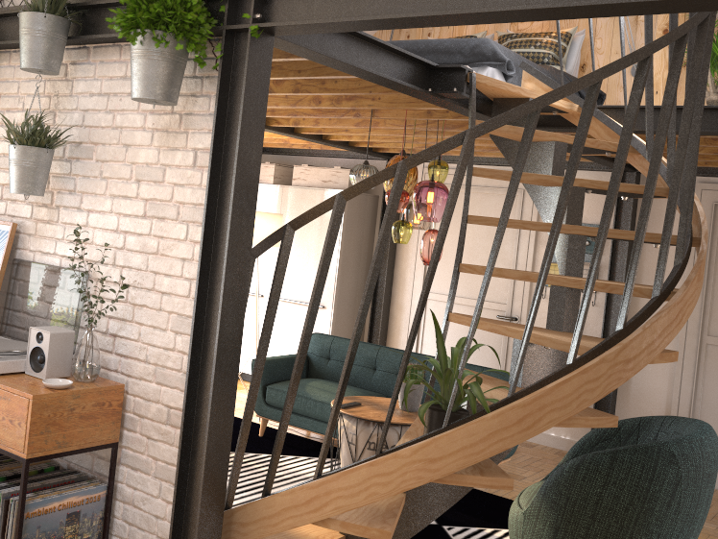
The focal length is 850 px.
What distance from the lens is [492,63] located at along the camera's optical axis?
531cm

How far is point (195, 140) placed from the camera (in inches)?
127

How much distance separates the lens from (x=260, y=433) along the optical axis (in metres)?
6.57

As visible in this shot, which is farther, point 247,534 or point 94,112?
point 94,112

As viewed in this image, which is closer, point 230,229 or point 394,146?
point 230,229

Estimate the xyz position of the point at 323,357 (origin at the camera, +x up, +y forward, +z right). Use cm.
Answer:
(-71, 690, -28)

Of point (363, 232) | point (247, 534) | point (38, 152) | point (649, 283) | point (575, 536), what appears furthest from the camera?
point (363, 232)

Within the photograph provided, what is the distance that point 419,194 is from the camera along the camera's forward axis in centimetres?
513

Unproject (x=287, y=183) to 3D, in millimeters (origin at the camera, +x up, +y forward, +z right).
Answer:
(872, 8527, -722)

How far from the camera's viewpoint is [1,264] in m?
3.77

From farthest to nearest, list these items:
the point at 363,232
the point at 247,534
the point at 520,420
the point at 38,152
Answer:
the point at 363,232
the point at 38,152
the point at 247,534
the point at 520,420

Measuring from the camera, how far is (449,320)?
3.95 m

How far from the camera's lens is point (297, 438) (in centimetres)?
664

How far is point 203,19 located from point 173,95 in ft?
0.99

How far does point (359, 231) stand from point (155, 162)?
16.0 ft

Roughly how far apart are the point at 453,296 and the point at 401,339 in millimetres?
4276

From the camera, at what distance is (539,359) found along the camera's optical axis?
11.6 feet

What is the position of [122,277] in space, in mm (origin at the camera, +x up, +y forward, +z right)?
(-30, 3262, -917)

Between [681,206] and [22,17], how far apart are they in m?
2.97

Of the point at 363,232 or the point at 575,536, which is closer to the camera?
the point at 575,536

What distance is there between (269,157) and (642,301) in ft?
13.7

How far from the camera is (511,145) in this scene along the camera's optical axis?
4.45 metres

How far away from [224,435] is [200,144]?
109 centimetres
